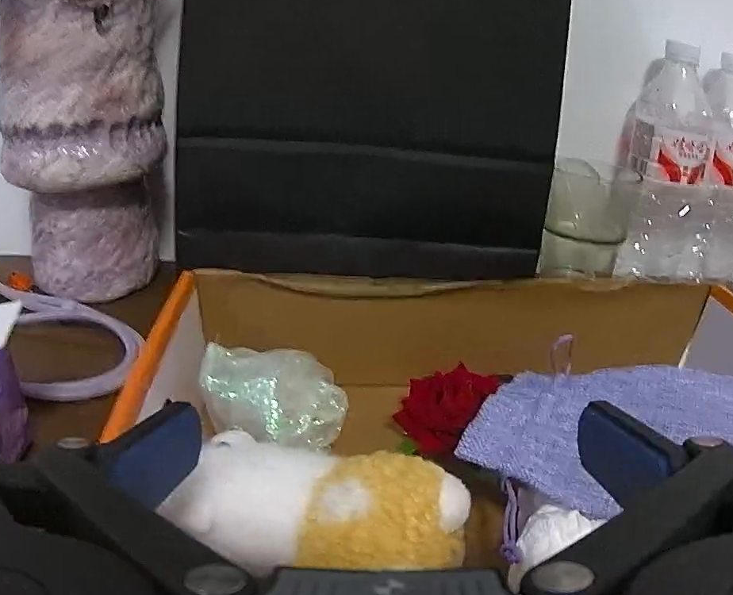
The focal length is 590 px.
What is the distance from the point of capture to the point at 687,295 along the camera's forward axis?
1.118 feet

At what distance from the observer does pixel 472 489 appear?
0.892 ft

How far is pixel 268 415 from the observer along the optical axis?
0.831 ft

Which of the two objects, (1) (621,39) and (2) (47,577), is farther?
(1) (621,39)

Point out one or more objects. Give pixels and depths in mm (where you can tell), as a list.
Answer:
- black paper shopping bag (375,70): 357 mm
- coiled lilac cable (78,347)

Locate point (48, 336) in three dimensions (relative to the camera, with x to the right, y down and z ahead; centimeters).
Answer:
(-22.4, 3.0, 37.5)

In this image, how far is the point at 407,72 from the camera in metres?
0.357

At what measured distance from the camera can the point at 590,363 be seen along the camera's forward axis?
14.02 inches

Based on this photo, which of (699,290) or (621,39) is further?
(621,39)

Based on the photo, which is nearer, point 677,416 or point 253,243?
point 677,416

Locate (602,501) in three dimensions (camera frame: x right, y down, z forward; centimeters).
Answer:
(9.3, 8.3, 21.4)

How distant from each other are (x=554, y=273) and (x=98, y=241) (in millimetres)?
362

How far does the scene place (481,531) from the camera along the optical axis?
250mm

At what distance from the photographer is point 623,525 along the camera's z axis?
71 millimetres

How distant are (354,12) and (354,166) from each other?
102 mm

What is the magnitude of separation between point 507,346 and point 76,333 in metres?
0.289

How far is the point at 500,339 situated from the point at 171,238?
0.969 ft

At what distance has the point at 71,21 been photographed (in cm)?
32.0
